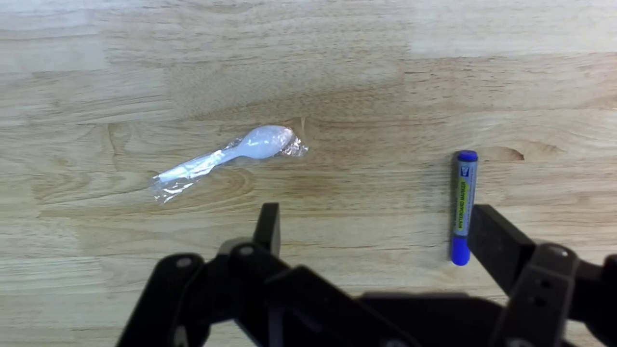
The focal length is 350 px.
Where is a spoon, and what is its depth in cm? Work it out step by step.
Location: (266, 140)
Endpoints: (156, 177), (292, 132)
Apparent size = sqrt((292 - 156)^2 + (177 - 132)^2) = 143 px
True size: about 15.3 cm
Distance from the camera = focal length * true size / apparent size = 350 * 15.3 / 143 = 37.4 cm
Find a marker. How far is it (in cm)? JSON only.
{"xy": [468, 155], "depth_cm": 34.6}
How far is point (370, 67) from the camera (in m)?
0.332
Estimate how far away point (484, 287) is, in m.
0.416
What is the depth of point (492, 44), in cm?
32.4
